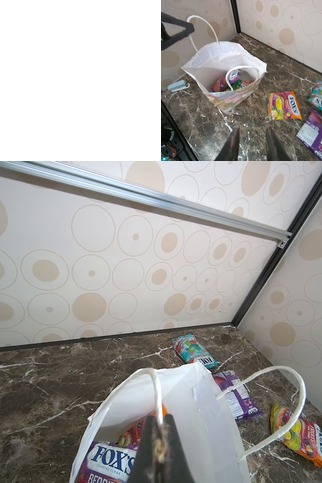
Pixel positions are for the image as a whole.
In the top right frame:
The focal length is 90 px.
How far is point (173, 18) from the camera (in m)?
0.178
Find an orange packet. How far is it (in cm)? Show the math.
Pixel: (284, 106)
Edges: (267, 107), (299, 105)
Size in the image = sqrt((299 - 267)^2 + (107 - 105)^2) = 32 px
Physical size: about 15.5 cm
Depth = focal length * physical size / size in the image = 90 * 15.5 / 32 = 43.6 cm
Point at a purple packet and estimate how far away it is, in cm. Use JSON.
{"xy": [319, 134], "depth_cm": 36.7}
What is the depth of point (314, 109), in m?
0.449
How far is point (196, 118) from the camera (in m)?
0.457
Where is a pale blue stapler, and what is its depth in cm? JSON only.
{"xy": [178, 85], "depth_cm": 50.9}
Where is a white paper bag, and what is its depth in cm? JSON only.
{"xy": [214, 59], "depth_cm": 32.9}
